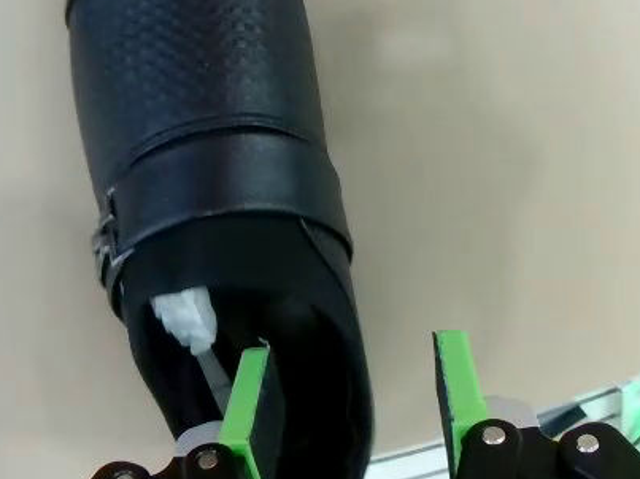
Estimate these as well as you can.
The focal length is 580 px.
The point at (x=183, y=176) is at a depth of 15 centimetres.
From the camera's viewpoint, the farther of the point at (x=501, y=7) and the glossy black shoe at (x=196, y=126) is the point at (x=501, y=7).
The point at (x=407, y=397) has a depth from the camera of 27 centimetres.
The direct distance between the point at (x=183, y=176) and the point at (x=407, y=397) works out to 17 centimetres.
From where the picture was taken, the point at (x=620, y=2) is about 22 centimetres away.
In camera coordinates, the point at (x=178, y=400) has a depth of 15 centimetres.
